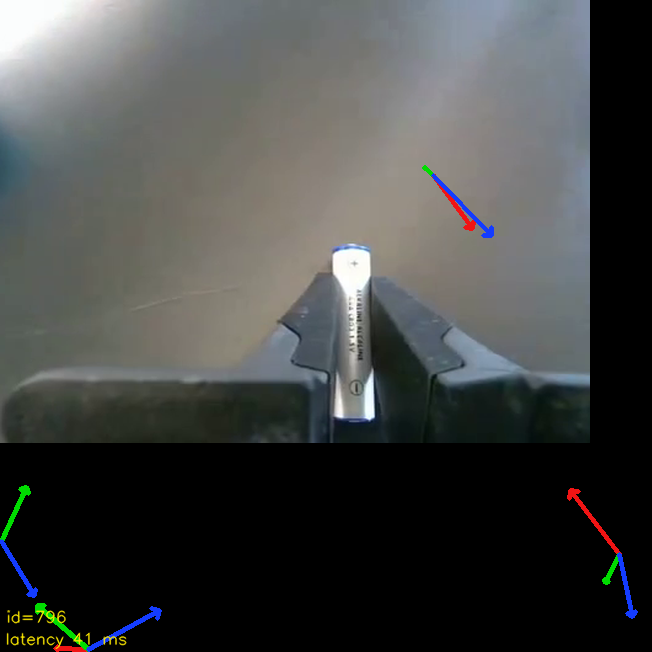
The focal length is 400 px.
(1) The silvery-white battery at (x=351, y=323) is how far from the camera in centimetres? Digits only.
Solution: 9.2
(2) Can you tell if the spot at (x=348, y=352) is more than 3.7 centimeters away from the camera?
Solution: Yes.
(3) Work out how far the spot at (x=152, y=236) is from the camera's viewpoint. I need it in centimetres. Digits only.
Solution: 11.4
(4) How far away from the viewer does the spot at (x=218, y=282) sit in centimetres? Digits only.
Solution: 10.9
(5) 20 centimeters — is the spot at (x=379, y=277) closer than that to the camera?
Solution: Yes.
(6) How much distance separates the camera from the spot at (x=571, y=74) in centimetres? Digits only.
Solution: 12.8
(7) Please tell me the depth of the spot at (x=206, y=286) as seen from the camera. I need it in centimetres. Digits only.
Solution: 10.9
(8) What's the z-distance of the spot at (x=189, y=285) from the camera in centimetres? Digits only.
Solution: 10.9
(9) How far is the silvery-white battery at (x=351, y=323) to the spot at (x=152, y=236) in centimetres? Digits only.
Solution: 6.1
